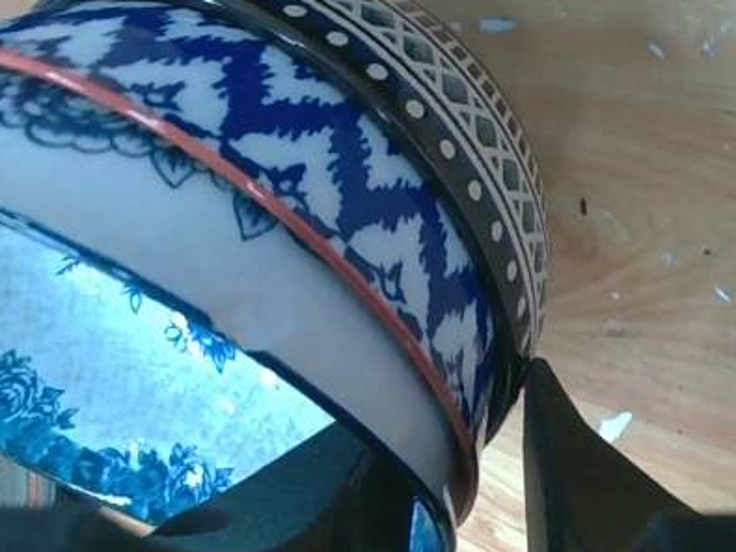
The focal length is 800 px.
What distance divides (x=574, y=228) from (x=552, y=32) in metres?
0.045

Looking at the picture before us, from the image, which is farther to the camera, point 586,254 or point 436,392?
point 586,254

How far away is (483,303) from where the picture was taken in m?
0.121

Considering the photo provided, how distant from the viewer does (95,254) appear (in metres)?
0.093

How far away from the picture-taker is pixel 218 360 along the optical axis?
0.576 feet

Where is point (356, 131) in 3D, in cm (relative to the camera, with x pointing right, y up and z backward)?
(-0.1, 2.0, -11.3)

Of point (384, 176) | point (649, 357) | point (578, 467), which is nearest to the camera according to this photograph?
point (578, 467)

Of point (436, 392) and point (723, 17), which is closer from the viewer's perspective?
point (436, 392)

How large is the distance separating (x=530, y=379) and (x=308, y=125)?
0.055 metres

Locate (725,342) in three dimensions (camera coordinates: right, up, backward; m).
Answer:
(0.080, -0.015, -0.168)

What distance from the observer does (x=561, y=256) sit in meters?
0.187

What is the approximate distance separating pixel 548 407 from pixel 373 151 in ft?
0.144

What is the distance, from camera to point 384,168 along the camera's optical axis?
4.45 inches

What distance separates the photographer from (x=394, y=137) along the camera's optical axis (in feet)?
0.379

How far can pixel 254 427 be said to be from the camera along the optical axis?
0.565 ft

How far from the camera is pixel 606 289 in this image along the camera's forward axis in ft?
0.599

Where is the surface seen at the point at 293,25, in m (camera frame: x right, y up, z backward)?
(-0.010, 0.037, -0.120)

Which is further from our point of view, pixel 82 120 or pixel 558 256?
pixel 558 256

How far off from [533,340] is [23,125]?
0.278 feet

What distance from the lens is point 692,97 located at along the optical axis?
15.8 cm

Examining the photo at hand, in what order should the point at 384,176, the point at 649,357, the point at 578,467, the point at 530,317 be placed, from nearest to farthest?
the point at 578,467 → the point at 384,176 → the point at 530,317 → the point at 649,357

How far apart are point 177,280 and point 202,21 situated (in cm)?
4.5

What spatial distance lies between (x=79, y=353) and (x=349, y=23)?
9.5 centimetres
